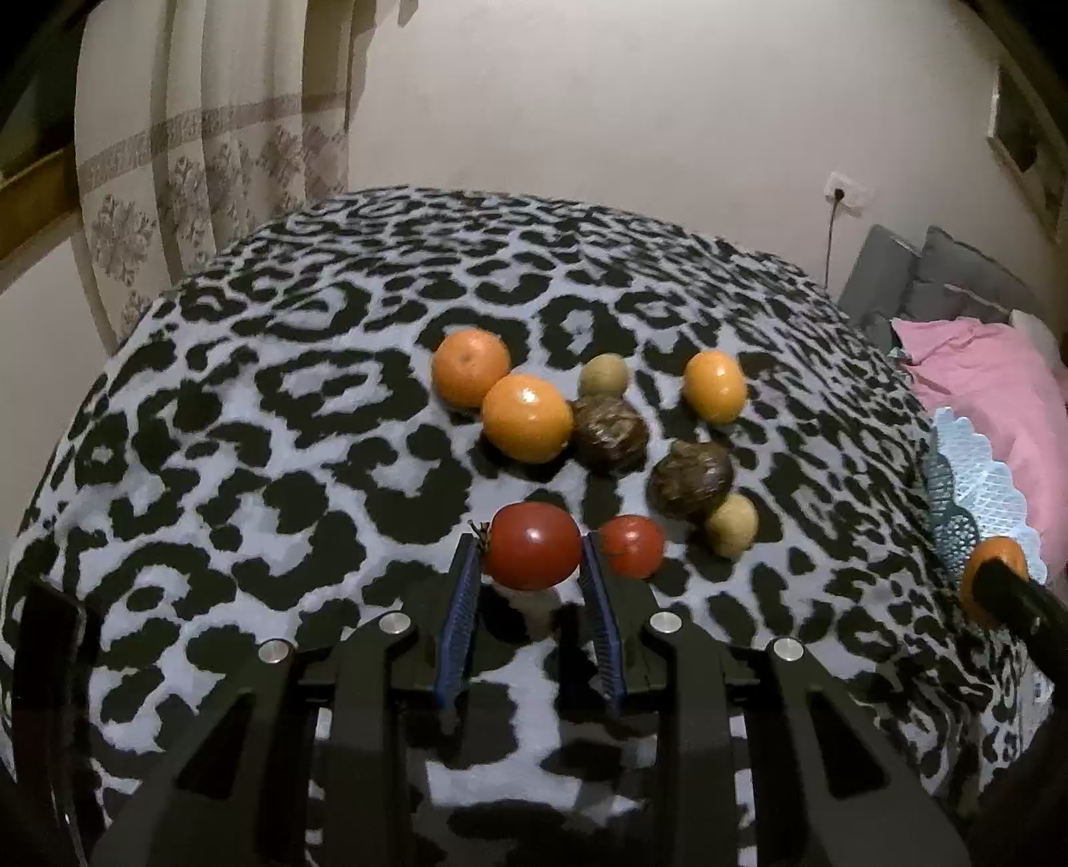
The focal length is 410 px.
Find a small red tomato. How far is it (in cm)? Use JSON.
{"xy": [535, 543], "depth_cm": 11.1}
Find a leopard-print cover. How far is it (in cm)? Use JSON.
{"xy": [261, 471], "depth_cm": 16.2}
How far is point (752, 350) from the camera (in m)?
0.288
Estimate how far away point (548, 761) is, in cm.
10.5
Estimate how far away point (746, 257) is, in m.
0.459
